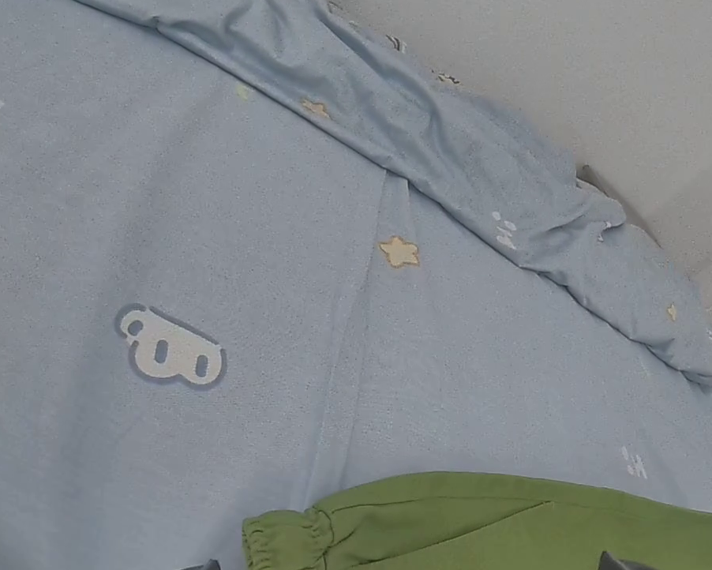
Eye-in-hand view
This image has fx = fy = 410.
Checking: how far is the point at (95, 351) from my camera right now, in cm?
15.8 cm
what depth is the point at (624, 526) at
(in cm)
20.5 cm
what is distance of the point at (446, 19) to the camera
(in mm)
1187 mm
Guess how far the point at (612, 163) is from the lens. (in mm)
1364 mm
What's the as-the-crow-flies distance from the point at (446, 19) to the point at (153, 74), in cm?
117.8 cm
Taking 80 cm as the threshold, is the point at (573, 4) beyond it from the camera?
yes
